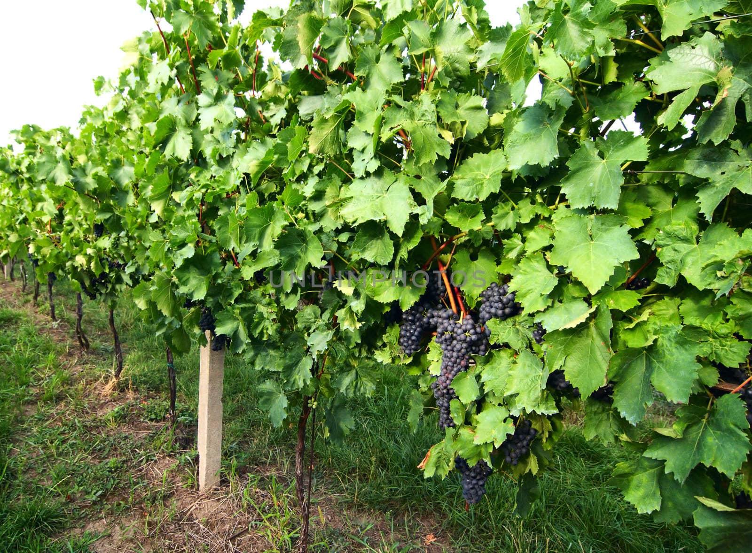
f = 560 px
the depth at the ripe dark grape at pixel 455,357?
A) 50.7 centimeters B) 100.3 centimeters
B) 100.3 centimeters
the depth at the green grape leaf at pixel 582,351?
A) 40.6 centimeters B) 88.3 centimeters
B) 88.3 centimeters
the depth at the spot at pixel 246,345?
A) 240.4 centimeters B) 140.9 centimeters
B) 140.9 centimeters
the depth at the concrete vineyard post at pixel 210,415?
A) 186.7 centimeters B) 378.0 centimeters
A) 186.7 centimeters
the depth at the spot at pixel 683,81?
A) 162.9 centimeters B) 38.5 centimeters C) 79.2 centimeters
C) 79.2 centimeters
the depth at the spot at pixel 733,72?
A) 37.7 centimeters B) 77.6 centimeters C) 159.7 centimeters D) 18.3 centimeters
B) 77.6 centimeters
